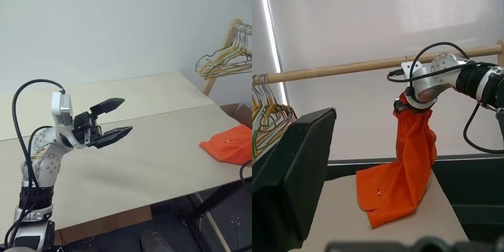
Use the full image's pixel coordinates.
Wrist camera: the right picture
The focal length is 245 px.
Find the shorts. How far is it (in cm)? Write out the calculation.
Position in the image: (402, 165)
Opposite edges: (369, 219), (428, 122)
Span in the image = sqrt((428 - 369)^2 + (219 - 122)^2) = 114 px
Physical span ≈ 24.3 cm
Depth = focal length * physical span / span in the image = 245 * 24.3 / 114 = 52.2 cm
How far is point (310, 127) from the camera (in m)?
0.077
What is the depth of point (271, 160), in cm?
6.5
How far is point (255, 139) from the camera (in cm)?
62.8
